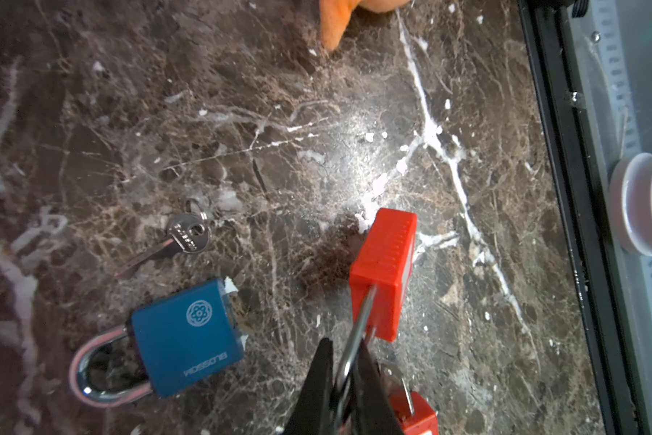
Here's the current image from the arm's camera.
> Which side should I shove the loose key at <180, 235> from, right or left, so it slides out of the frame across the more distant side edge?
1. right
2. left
2
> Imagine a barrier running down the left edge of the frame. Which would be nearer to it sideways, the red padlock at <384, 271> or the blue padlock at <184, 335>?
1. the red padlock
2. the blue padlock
2
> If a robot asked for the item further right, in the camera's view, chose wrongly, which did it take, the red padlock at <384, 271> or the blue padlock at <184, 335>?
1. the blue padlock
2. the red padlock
1
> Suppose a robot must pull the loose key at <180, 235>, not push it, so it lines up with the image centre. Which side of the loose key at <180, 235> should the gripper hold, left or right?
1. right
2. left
1
